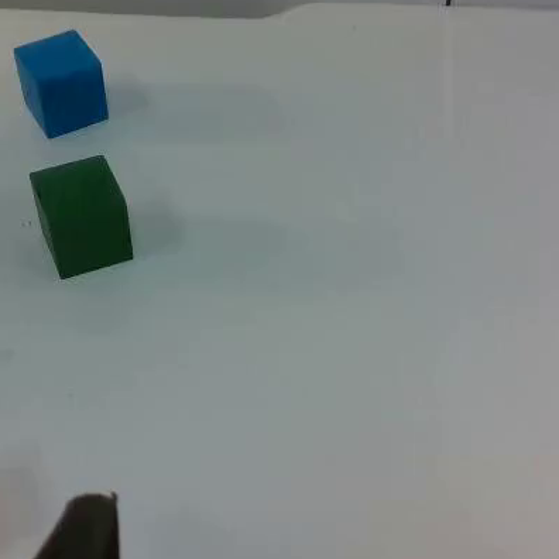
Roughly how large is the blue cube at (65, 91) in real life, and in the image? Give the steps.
True size ≈ 6.6 cm
Edge pixels: (49, 38), (77, 128)
Apparent size = √((77 - 49)² + (128 - 38)²) = 94 px
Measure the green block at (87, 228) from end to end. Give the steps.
True size ≈ 6.8 cm
Edge pixels: (69, 162), (98, 268)
Apparent size = √((98 - 69)² + (268 - 162)²) = 110 px
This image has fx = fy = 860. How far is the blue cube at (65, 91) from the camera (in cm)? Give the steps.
Distance from the camera = focal length · true size / apparent size = 860 · 6.6 / 94 = 60.4 cm
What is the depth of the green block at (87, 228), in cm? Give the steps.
Distance from the camera = focal length · true size / apparent size = 860 · 6.8 / 110 = 53.2 cm
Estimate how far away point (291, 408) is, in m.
0.464
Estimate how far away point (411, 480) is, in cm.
43.2
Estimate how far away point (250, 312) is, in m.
0.511
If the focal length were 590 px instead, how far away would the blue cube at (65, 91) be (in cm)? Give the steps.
Distance from the camera = focal length · true size / apparent size = 590 · 6.6 / 94 = 41.4 cm
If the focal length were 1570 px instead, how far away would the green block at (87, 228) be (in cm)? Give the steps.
Distance from the camera = focal length · true size / apparent size = 1570 · 6.8 / 110 = 97.1 cm
